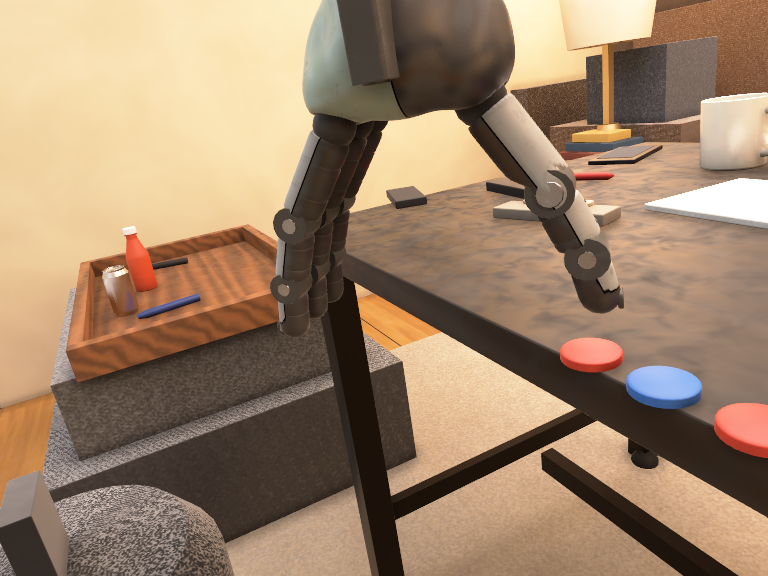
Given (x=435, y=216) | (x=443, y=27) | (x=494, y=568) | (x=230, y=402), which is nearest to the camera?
(x=443, y=27)

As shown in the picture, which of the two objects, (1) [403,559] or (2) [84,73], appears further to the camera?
(2) [84,73]

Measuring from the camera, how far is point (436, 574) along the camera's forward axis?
1.088m

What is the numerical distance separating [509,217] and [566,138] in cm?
211.3

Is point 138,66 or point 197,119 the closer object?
point 138,66

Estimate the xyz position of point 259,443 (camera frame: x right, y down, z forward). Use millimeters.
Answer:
(-280, 349, 1229)

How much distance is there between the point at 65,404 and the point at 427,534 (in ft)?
2.616

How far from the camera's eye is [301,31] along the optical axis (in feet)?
7.478

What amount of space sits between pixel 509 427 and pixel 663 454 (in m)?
1.268

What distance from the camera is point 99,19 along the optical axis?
196.0 cm

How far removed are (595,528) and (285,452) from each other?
2.265ft

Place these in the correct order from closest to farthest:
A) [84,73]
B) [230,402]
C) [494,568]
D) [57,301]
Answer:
[494,568] < [230,402] < [84,73] < [57,301]

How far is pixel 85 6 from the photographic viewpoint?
6.341ft

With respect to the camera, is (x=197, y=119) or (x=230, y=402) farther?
(x=197, y=119)

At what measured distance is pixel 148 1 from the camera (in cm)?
201.3

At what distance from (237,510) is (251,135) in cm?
156.4

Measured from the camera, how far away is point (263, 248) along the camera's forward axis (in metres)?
1.734

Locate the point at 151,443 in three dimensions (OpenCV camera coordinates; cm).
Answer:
(-49.3, 33.0, 116.0)

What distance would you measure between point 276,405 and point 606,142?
1.624 metres

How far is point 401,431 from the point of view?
140.2 cm

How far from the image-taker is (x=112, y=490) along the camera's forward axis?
92.3cm

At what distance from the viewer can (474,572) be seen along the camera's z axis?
42.52 inches

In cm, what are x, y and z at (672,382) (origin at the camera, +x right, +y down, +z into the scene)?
(15.2, 5.0, 28.8)
